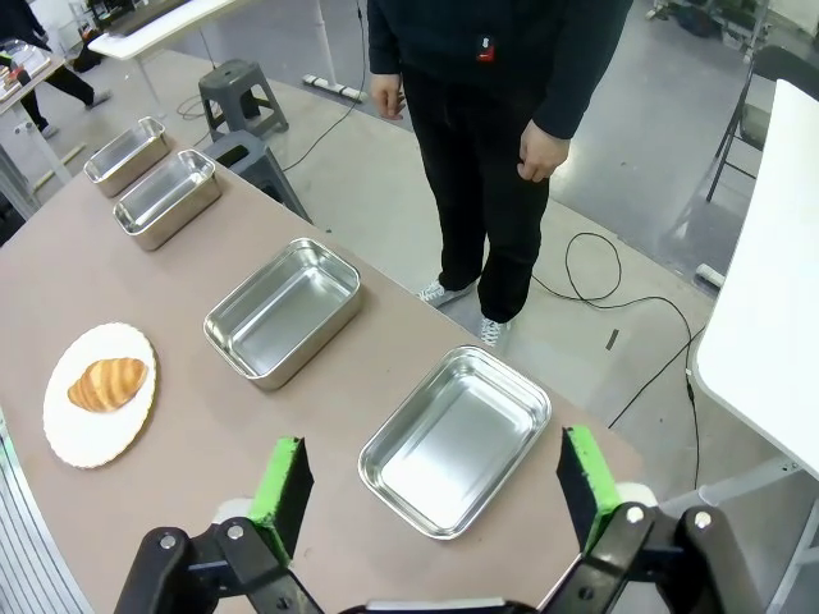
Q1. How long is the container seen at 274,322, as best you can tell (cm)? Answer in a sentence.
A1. The physical length of the container seen at 274,322 comes to roughly 19.1 cm.

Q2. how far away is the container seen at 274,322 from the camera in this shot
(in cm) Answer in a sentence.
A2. In camera coordinates, the container seen at 274,322 has a depth of 58.6 cm.

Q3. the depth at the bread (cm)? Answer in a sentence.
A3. The picture puts the bread at a depth of 51.2 cm.

